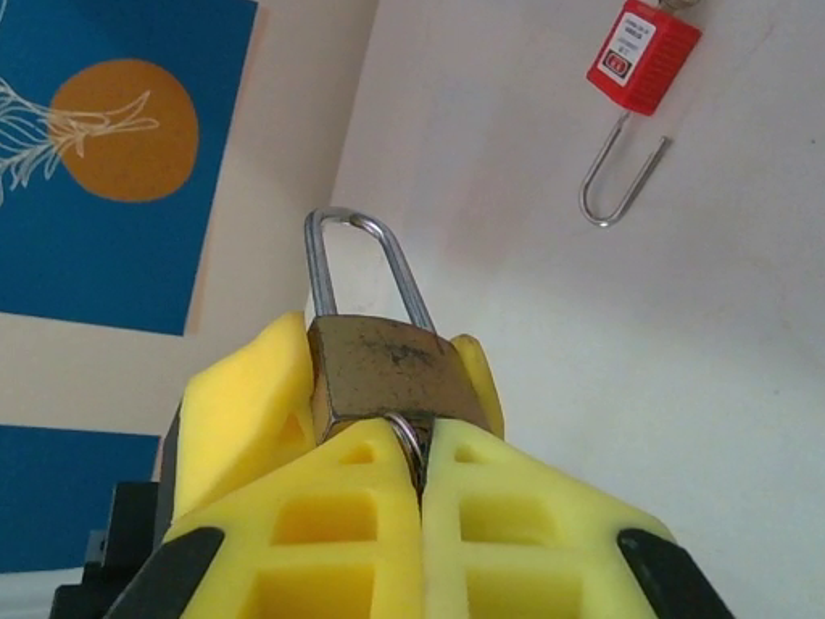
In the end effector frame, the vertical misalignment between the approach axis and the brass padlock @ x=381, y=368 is 5 millimetres up.
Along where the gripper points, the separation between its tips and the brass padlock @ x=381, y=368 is 14 millimetres.
